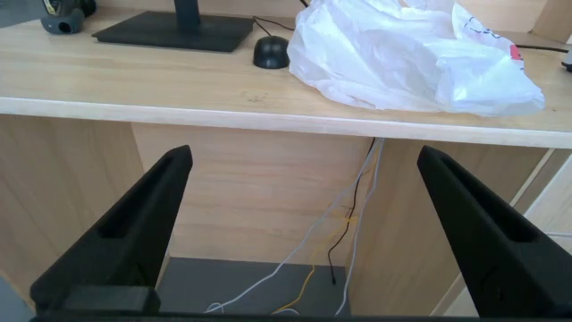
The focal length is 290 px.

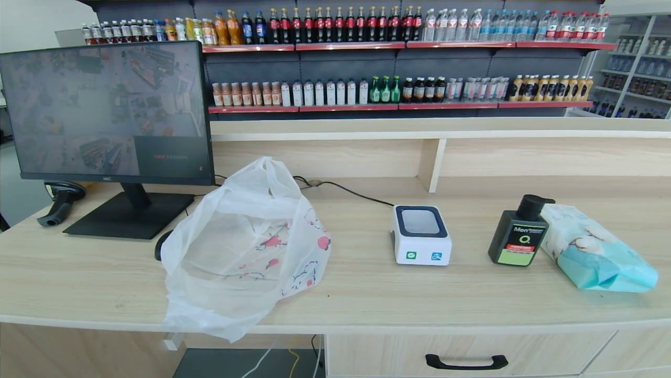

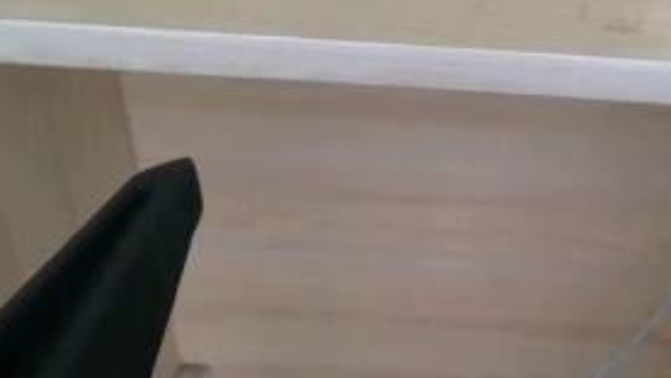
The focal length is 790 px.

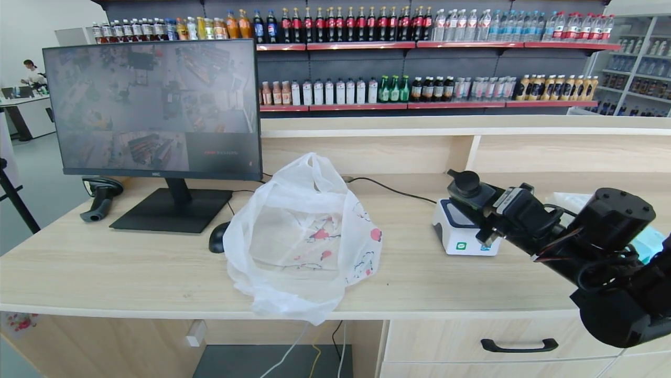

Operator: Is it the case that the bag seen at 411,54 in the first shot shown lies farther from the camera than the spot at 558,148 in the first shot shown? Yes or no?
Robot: no
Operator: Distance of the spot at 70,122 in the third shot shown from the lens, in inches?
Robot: 30.4
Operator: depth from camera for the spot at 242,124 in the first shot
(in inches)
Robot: 12.6
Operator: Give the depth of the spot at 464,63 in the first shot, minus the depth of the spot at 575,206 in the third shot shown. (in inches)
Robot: -25.8
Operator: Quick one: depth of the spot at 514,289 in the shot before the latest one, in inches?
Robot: 37.8
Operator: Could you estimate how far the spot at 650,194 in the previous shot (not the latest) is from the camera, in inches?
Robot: 33.8
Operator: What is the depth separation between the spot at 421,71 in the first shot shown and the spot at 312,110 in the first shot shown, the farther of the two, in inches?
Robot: 2.8
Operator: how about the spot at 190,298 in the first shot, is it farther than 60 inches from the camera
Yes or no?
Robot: no
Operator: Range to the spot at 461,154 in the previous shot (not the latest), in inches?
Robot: 34.0
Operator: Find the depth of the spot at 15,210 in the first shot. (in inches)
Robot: 20.2
